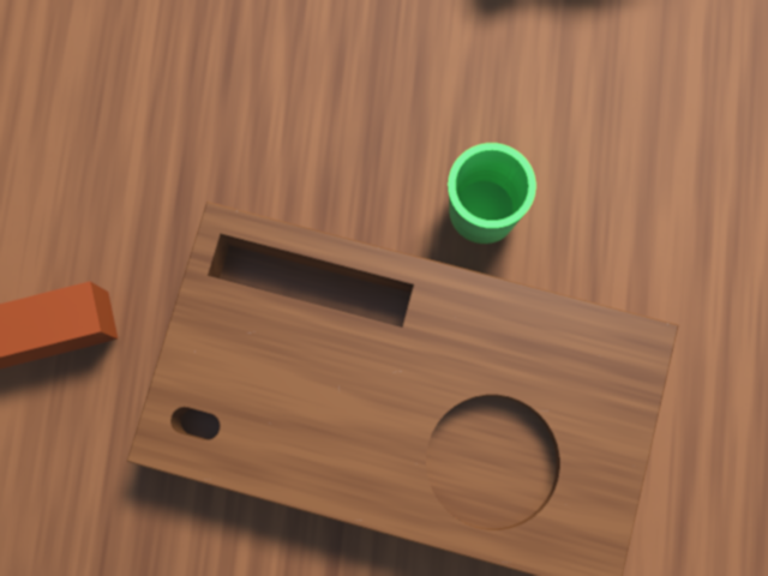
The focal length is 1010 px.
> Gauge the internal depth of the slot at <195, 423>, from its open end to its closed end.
~18 mm
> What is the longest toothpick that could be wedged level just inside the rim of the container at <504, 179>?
~27 mm
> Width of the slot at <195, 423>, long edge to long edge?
~10 mm
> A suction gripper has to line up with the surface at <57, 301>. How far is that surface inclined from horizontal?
~0 deg
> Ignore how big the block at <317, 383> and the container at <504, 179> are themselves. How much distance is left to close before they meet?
~15 mm
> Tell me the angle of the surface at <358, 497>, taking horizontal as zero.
~0 deg
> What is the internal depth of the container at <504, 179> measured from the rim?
~35 mm
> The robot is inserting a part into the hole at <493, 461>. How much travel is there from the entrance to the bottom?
~10 mm
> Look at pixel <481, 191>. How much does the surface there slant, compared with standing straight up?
~90 deg
